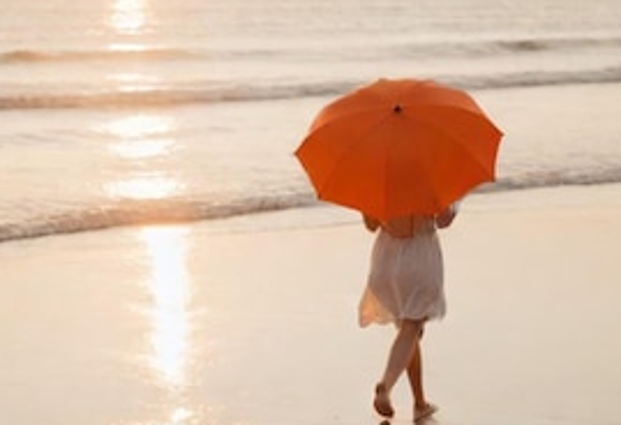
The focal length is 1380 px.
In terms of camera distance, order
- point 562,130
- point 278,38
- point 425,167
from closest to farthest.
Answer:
point 425,167 → point 562,130 → point 278,38

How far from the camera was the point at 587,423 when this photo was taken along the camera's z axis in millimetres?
7296

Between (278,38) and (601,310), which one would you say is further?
(278,38)

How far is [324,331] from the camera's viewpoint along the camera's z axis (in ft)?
30.2

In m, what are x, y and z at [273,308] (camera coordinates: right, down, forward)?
(-0.26, 0.68, 9.83)

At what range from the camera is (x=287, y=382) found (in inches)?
320

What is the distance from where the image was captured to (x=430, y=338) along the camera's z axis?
29.6 ft

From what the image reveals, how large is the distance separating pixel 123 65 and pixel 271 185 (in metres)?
22.6

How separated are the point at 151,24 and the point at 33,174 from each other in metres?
45.1

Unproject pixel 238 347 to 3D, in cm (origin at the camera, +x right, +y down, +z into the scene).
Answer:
(-46, 86, 886)

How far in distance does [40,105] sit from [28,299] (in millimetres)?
16344

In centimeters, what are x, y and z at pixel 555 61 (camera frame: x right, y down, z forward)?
(674, -417, 3796)

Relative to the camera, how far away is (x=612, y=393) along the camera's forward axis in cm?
784

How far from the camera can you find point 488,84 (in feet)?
102

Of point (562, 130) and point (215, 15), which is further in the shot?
point (215, 15)

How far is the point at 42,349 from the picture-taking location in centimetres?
875

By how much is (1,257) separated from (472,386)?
16.7 feet

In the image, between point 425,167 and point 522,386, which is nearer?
point 425,167

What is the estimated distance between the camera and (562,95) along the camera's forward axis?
27.5 m

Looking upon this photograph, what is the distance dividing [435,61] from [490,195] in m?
25.7

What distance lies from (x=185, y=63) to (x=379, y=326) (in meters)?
29.6

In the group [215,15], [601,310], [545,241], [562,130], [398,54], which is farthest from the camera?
[215,15]

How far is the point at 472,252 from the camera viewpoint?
38.6 feet
